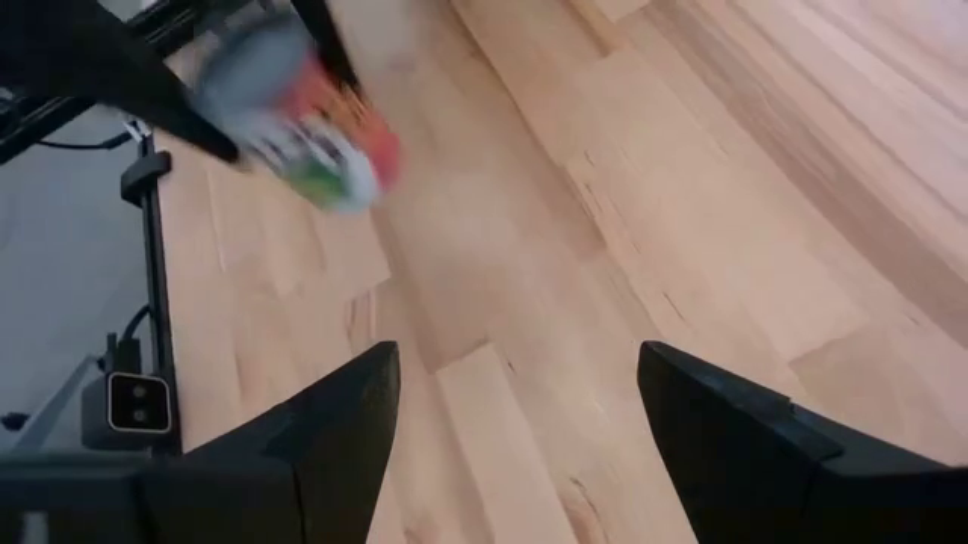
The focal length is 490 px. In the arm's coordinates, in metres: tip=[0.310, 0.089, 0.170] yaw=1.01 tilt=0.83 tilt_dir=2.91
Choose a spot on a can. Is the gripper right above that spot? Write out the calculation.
Can: pixel (304, 123)
Spot straight below the gripper: (612, 438)
Offset right in the picture ≈ -0.101 m
Offset up in the picture ≈ 0.117 m
Picture right, in the arm's axes = (cos(yaw), sin(yaw)) = (cos(1.01), sin(1.01)) = (0.532, 0.847)
Picture up, in the arm's axes = (-sin(yaw), cos(yaw)) = (-0.847, 0.532)
Move = offset right × picture right + offset up × picture up = -0.101 × (0.532, 0.847) + 0.117 × (-0.847, 0.532) = (-0.153, -0.023) m
Target = tip + move = (0.310, 0.089) + (-0.153, -0.023) = (0.157, 0.066) m
Distance to move = √((-0.153)² + (-0.023)²) = 0.155 m
Lined up (within 0.02 m)? 0.155 ≥ 0.02, so no
